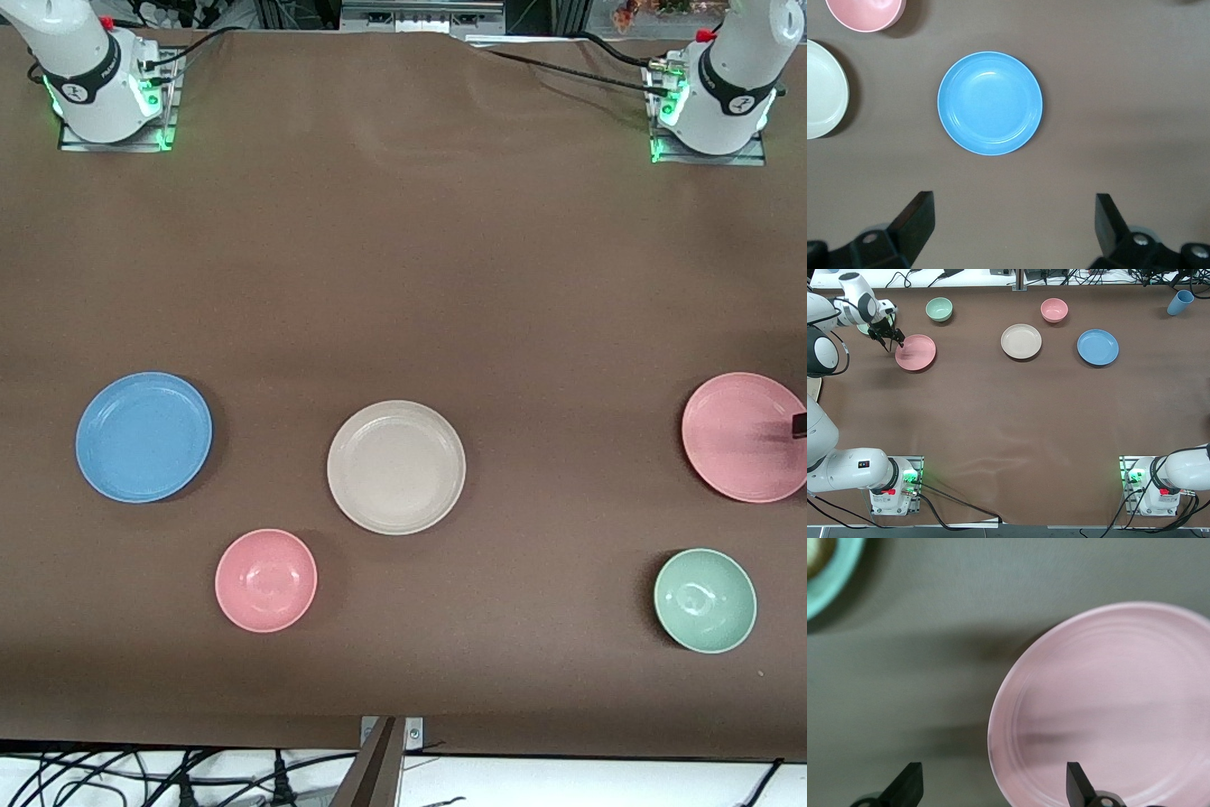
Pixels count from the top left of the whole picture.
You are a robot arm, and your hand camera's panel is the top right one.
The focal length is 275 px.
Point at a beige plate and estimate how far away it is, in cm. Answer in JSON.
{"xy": [822, 89], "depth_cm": 53.0}
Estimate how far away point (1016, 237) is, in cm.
57.6
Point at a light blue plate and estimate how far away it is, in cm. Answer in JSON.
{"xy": [990, 103], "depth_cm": 53.2}
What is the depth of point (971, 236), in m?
0.58
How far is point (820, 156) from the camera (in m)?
0.56
